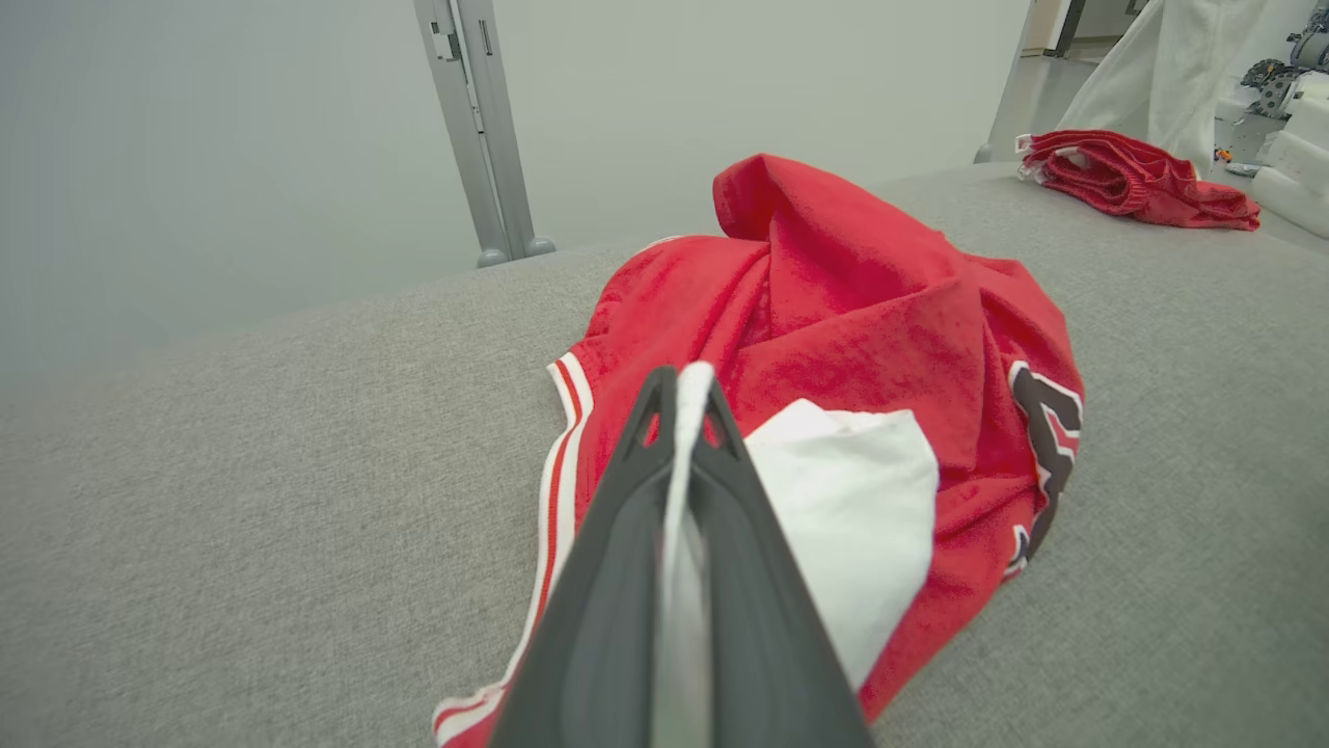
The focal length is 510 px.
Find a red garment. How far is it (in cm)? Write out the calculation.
Position in the image: (1105, 167)
Opposite edges: (1128, 214), (1150, 144)
Size in the image = √((1150 − 1128)² + (214 − 144)²) = 73 px
Real size ≈ 5.6 cm
Depth = focal length × real size ÷ size in the image = 510 × 5.6 ÷ 73 = 39.1 cm
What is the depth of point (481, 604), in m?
0.167
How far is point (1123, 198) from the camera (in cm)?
40.1
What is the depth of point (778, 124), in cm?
77.8
